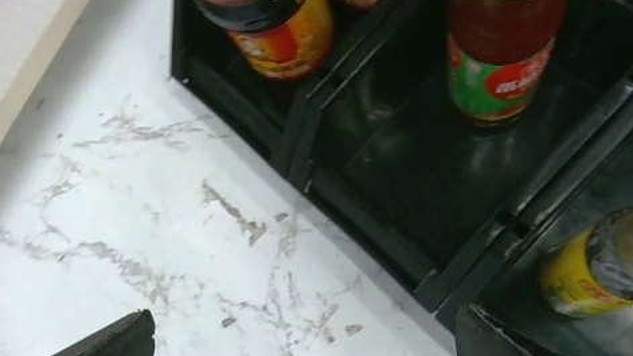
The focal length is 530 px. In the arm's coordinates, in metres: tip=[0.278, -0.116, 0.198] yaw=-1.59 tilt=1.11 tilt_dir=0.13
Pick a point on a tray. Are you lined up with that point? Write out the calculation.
Tray: pixel (425, 187)
Where the gripper would land if it went straight down: (394, 346)
Gap right in the picture ≈ 0.024 m
Gap up in the picture ≈ 0.098 m
Picture right, in the arm's axes = (cos(yaw), sin(yaw)) = (cos(-1.59), sin(-1.59)) = (-0.019, -1.000)
Picture up, in the arm's axes = (-sin(yaw), cos(yaw)) = (1.000, -0.019)
Move = gap right × picture right + gap up × picture up = 0.024 × (-0.019, -1.000) + 0.098 × (1.000, -0.019) = (0.098, -0.026) m
New position = tip + move = (0.278, -0.116) + (0.098, -0.026) = (0.376, -0.142) m
Distance to move = √(0.098² + (-0.026)²) = 0.101 m
Lined up (within 0.02 m)? 0.101 ≥ 0.02, so no
